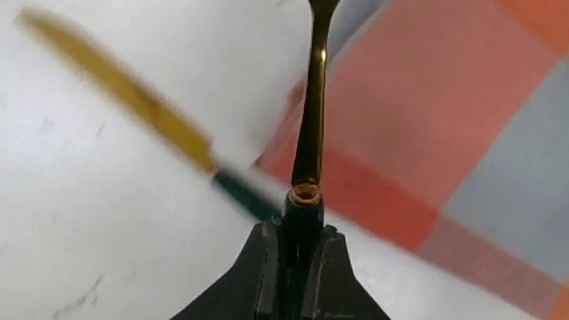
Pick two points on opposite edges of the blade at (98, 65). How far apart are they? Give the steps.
True size: about 10.9 cm
Edge pixels: (27, 8), (213, 159)
Size in pixels = sqrt((213 - 27)^2 + (159 - 8)^2) = 240 px
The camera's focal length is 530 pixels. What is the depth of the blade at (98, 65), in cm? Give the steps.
Distance from the camera = focal length * true size / size in pixels = 530 * 10.9 / 240 = 24.1 cm
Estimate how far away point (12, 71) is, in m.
0.24
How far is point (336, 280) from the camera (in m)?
0.10
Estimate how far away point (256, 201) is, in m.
0.28
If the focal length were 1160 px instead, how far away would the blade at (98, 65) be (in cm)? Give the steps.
Distance from the camera = focal length * true size / size in pixels = 1160 * 10.9 / 240 = 52.7 cm
